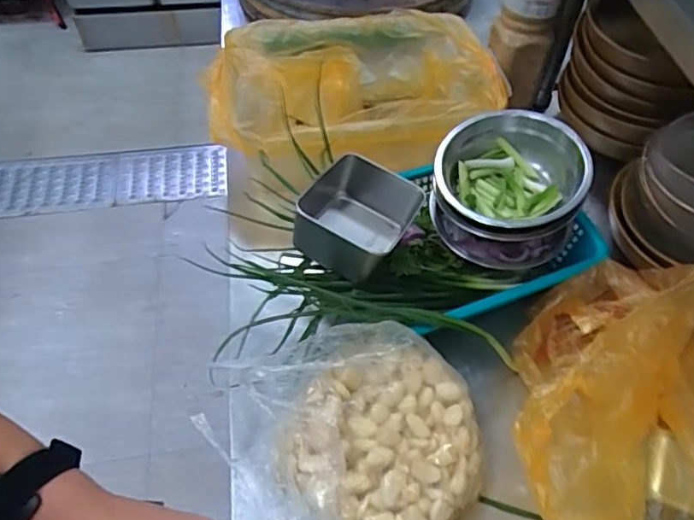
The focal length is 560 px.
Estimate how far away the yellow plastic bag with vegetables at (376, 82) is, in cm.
80.4
